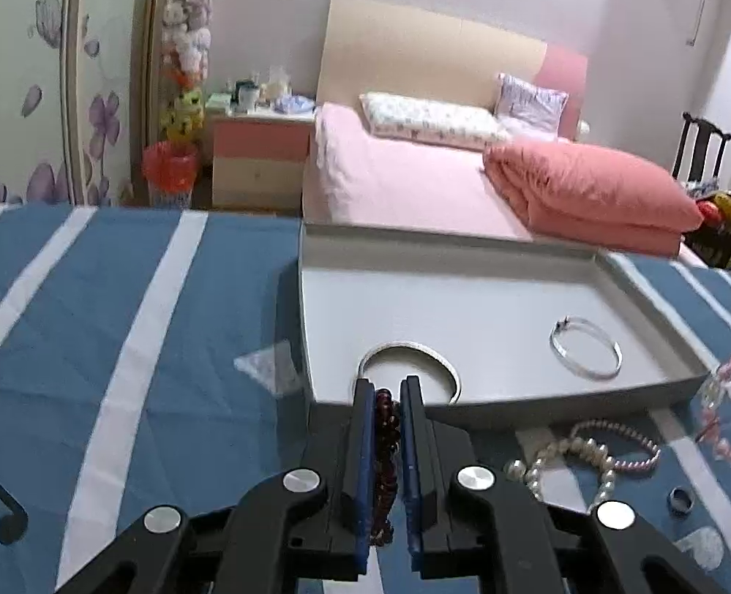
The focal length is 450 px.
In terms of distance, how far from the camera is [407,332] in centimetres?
34.6

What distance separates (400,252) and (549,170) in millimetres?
1047

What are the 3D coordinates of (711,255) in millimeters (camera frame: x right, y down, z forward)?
(2039, -223, 2088)

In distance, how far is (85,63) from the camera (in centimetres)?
120.4

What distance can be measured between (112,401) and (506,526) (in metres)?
0.25

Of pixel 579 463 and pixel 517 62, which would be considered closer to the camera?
pixel 579 463

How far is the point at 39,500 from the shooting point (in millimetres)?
174

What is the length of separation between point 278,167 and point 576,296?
177.8cm

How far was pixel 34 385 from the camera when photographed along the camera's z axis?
233mm

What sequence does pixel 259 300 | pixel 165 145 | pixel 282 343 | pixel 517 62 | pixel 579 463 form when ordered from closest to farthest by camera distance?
pixel 579 463 < pixel 282 343 < pixel 259 300 < pixel 165 145 < pixel 517 62

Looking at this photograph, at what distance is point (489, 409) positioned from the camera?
0.829ft

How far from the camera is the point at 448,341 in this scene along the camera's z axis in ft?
1.13

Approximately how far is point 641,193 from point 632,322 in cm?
112.3

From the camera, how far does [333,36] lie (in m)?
1.92

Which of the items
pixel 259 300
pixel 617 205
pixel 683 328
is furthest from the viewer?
pixel 617 205

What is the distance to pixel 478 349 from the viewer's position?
34.3 cm

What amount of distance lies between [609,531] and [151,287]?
0.35 metres

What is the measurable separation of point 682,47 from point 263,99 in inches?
107.90

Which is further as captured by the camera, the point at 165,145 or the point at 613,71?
the point at 613,71

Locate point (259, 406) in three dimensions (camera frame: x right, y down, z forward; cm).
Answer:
(-6.5, 6.7, 26.5)

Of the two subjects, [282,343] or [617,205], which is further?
[617,205]

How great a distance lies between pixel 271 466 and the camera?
0.23m

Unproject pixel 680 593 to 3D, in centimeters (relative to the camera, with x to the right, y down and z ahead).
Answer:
(4.5, 4.4, 4.3)
